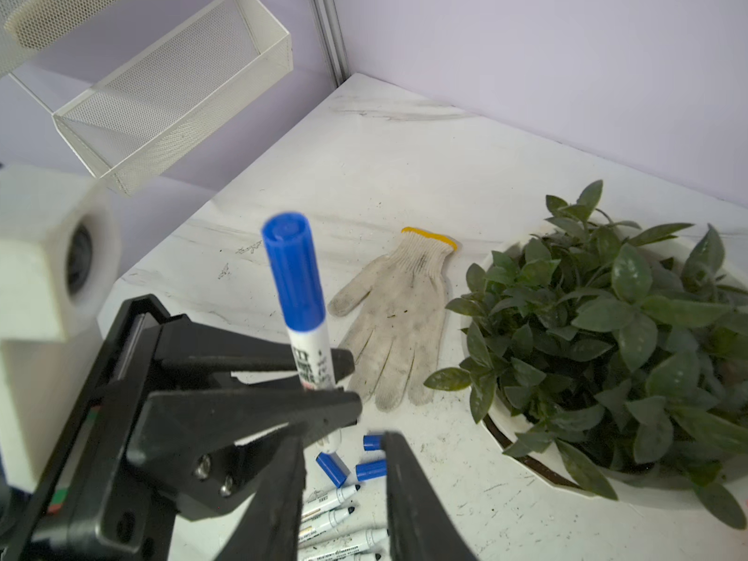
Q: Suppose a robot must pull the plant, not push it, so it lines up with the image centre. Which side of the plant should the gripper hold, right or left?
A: left
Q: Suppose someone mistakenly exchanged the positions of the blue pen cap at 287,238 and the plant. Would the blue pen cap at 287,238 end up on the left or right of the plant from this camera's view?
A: right
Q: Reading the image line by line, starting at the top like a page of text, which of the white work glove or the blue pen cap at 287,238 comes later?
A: the white work glove
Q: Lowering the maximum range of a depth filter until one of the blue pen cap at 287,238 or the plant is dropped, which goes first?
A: the plant
